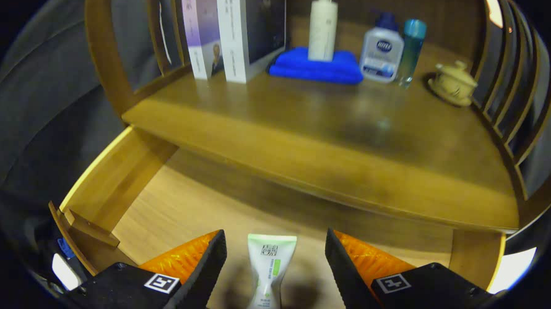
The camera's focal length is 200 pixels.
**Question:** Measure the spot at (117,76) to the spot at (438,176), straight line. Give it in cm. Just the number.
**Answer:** 39.1

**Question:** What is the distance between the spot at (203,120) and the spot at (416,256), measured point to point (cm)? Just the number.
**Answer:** 32.0

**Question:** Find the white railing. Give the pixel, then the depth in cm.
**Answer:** Not in view

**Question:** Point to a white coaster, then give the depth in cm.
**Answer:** No white coaster visible

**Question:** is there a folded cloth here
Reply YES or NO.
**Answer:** YES

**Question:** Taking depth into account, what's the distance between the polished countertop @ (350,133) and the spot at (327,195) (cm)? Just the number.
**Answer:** 7.8

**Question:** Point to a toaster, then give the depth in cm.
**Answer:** Toaster not visible

